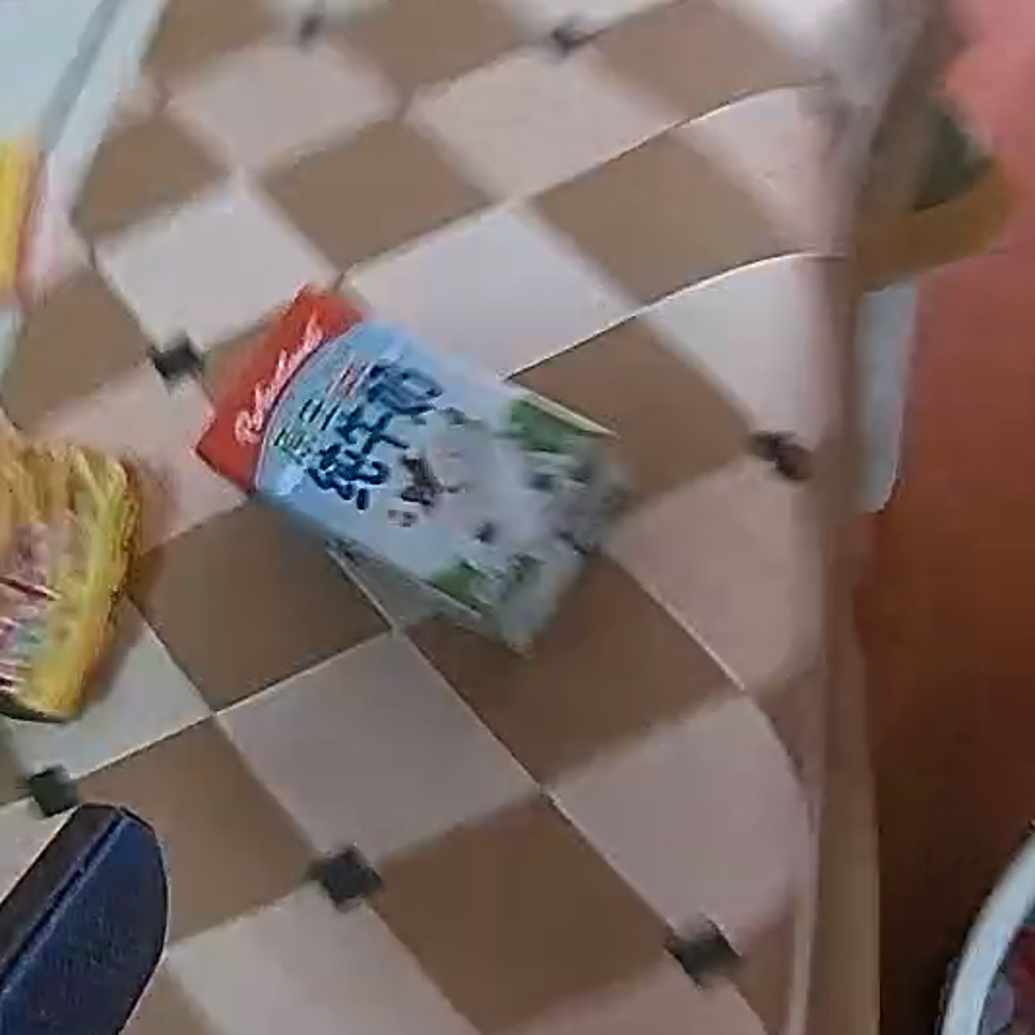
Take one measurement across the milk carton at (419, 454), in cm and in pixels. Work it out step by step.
Actual span: about 5.1 cm
Edges: (361, 570), (464, 366)
Span in the image = sqrt((464 - 361)^2 + (570 - 366)^2) = 229 px
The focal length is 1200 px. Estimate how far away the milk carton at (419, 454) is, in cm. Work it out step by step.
Depth = focal length * actual span / span in the image = 1200 * 5.1 / 229 = 26.7 cm
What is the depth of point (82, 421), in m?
0.301
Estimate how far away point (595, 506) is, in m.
0.270
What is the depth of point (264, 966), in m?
0.249
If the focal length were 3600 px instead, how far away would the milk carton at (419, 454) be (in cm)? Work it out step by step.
Depth = focal length * actual span / span in the image = 3600 * 5.1 / 229 = 80.2 cm
